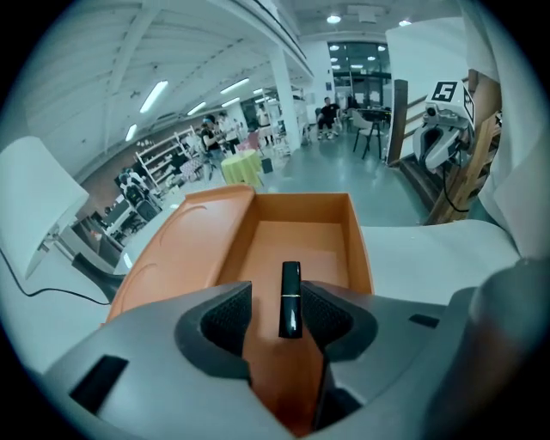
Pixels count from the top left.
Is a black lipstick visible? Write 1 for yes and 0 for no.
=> 1
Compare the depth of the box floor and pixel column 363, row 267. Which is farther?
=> The box floor
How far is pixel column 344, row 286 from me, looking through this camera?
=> 12.3 cm
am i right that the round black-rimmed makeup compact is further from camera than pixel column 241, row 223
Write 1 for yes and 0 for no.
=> Not in this picture
